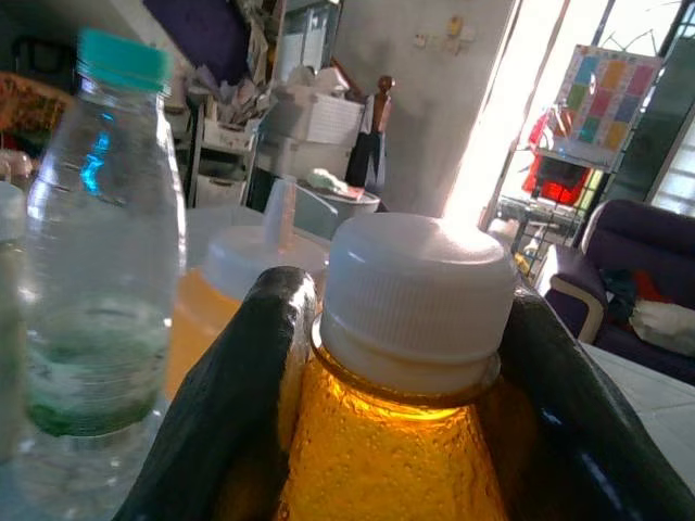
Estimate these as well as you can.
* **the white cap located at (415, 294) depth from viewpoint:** 0.06m
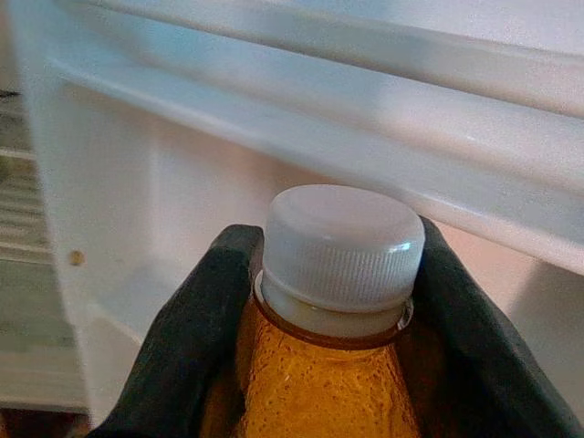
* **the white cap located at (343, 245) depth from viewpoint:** 0.06m
